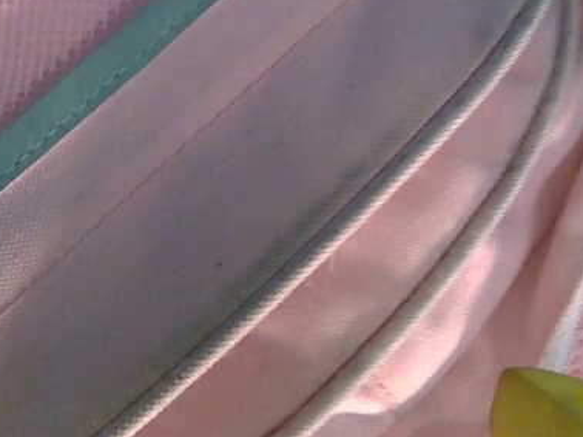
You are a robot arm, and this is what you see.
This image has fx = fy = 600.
### To line the hand up with the backpack at x=192, y=193, how far left or right, and how far up or down?
Left 0.8cm, then up 1.6cm.

### Compute the distance along the gripper's forward axis from the finger tips to the backpack at x=192, y=193.
A) 25.0cm
B) 13.1cm
C) 6.9cm
D) 3.6cm
D)

